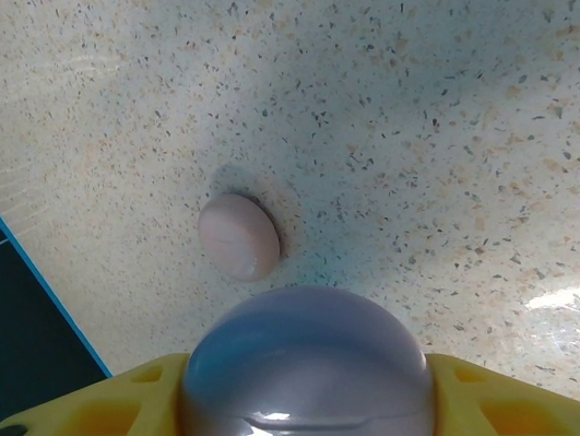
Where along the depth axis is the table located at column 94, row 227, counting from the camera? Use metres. 0.375 m
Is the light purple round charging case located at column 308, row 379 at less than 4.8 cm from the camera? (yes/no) no
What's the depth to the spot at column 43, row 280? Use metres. 0.623 m
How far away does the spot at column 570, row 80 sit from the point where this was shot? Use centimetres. 11.4 cm
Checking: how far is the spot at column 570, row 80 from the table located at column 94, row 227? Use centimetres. 36.2 cm
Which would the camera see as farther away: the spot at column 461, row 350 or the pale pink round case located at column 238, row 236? the pale pink round case located at column 238, row 236
